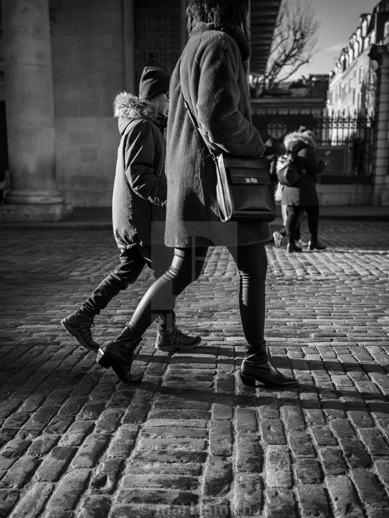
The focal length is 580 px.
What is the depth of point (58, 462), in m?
2.367
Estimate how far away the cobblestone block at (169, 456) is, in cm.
242.6
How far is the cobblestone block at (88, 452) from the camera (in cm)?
247.5
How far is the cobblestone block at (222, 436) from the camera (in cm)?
259.2
